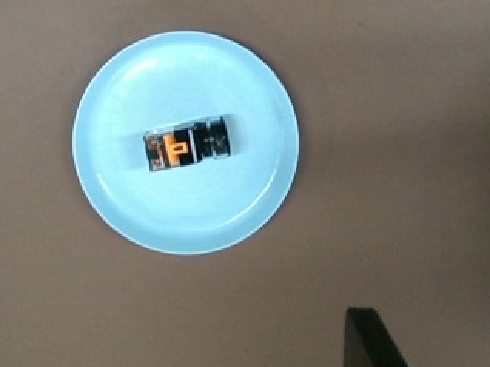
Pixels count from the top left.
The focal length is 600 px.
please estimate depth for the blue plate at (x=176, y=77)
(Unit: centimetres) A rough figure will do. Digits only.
49
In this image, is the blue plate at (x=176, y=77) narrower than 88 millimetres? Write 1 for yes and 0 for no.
0
